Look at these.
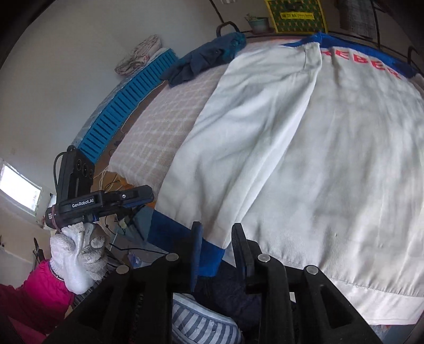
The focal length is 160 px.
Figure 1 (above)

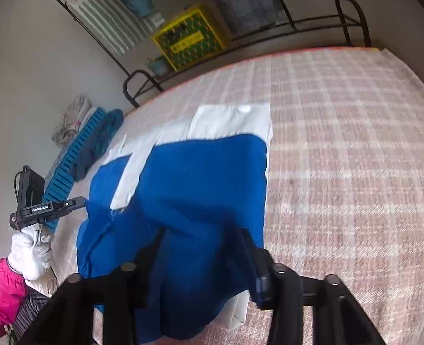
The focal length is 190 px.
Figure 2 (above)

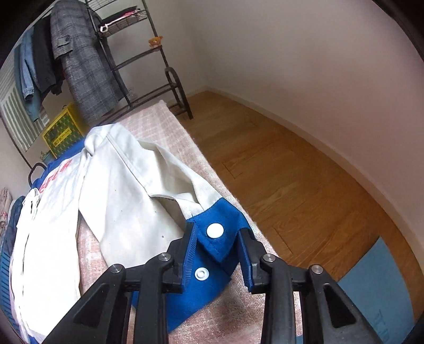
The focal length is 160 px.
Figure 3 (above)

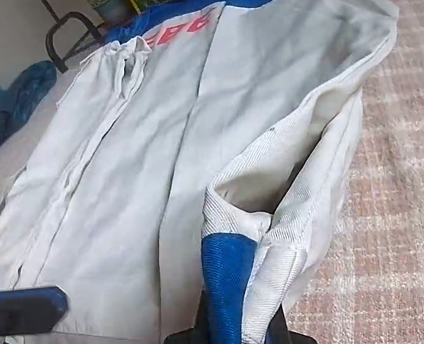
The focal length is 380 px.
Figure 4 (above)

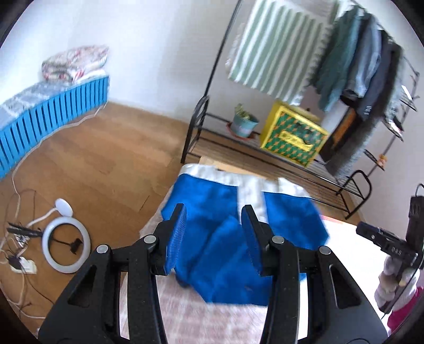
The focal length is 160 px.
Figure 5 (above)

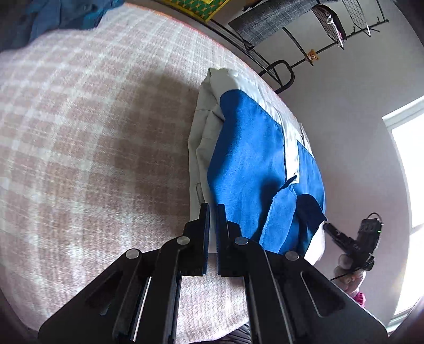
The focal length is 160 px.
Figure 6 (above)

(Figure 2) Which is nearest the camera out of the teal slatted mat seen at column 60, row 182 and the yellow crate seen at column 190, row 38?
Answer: the yellow crate
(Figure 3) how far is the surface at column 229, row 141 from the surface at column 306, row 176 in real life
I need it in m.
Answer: roughly 0.393 meters
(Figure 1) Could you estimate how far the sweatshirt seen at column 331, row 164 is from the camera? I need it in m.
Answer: roughly 0.138 meters
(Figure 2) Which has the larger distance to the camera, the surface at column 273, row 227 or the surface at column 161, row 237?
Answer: the surface at column 273, row 227
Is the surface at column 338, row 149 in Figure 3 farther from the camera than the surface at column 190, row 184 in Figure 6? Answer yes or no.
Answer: yes
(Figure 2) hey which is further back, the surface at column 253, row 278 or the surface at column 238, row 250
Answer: the surface at column 238, row 250
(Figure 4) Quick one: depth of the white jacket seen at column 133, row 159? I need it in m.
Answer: roughly 0.363 meters
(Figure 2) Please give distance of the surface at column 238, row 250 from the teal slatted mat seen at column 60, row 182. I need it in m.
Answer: roughly 2.099 meters
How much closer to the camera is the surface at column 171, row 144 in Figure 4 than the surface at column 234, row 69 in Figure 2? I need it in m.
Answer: 0.070 meters
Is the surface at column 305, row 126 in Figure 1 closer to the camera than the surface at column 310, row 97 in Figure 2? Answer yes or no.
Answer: yes
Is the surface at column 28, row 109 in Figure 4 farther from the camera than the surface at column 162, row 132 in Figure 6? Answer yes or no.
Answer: yes
